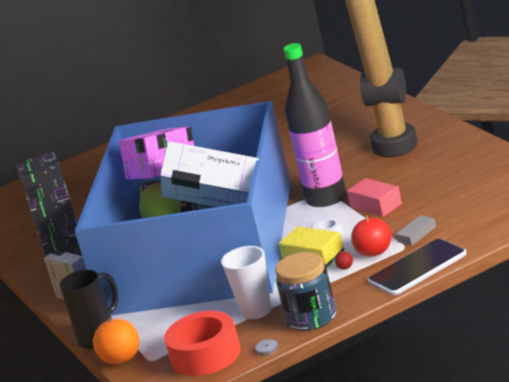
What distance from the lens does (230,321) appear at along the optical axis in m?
2.623

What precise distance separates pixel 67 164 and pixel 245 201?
68.2cm

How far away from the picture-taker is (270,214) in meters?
2.861

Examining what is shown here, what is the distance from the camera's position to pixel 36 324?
353.6 centimetres

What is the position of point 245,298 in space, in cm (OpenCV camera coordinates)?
(-1.5, 17.3, 268.7)

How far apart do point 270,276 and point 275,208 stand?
0.188 metres

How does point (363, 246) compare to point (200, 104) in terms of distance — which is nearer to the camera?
point (363, 246)

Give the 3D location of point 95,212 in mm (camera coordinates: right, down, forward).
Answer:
(-273, 36, 2864)

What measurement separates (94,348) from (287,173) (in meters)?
0.606

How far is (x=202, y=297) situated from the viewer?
9.148ft

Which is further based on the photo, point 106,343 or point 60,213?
point 60,213

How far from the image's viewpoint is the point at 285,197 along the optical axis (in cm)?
304.0

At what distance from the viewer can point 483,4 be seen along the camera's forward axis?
5.686 meters

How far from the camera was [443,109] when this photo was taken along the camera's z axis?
3920mm

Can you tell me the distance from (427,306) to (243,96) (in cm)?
82.5

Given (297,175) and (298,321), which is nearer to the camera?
(298,321)

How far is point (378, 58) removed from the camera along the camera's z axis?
3035mm
